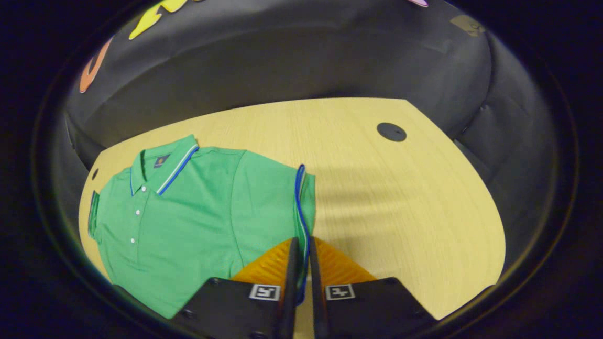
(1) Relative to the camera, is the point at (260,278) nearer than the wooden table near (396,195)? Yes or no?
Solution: yes
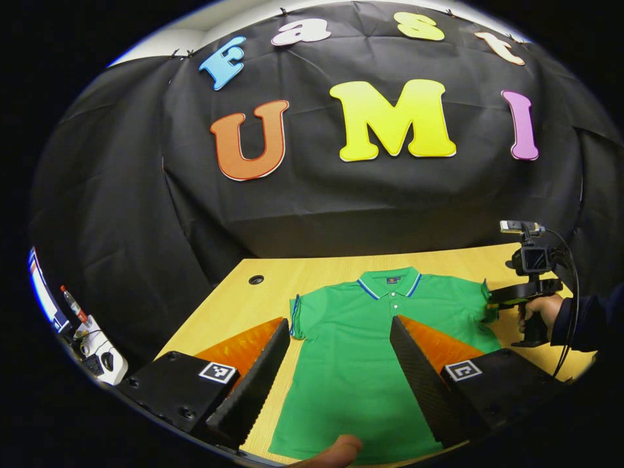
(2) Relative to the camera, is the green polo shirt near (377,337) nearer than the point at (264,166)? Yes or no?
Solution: yes
